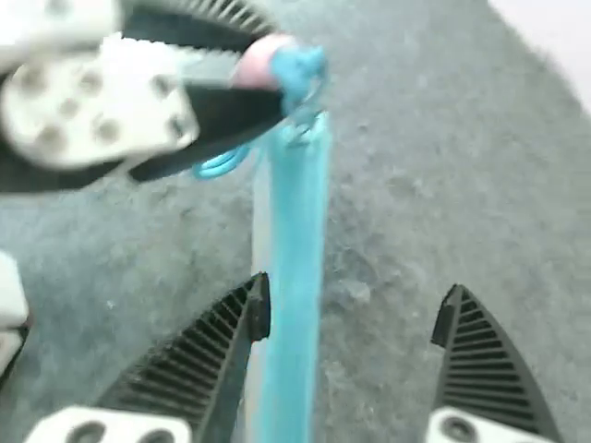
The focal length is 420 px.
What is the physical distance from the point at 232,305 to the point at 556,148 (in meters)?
0.39

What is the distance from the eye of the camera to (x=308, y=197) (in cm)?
15.8

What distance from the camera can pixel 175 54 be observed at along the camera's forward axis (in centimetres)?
32.8

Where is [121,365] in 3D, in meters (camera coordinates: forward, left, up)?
(0.253, 0.111, -0.087)

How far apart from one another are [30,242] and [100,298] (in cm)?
5.7

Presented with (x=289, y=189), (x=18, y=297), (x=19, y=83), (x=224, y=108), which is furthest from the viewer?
(x=18, y=297)

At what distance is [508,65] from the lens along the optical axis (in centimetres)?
41.4

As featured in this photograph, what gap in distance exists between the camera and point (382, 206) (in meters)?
0.33

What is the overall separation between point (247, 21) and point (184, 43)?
0.069 feet

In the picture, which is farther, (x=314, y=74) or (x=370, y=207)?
(x=370, y=207)

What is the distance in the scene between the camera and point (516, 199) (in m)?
0.36

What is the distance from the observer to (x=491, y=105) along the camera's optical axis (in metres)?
0.39

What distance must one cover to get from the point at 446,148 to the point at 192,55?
0.737 ft

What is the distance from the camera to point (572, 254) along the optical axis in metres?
0.35

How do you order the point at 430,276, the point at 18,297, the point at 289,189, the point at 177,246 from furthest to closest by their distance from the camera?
the point at 430,276
the point at 177,246
the point at 18,297
the point at 289,189

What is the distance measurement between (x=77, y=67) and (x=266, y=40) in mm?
64

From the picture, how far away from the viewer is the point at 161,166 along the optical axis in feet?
0.36

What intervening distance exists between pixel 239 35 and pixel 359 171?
21.6cm

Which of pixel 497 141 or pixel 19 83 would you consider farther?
pixel 497 141

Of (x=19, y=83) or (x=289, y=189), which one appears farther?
(x=289, y=189)

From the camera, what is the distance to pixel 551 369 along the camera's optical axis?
0.31 metres

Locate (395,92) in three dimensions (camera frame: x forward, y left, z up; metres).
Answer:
(0.371, -0.080, 0.115)

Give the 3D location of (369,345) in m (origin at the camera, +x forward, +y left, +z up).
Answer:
(0.289, -0.044, -0.086)
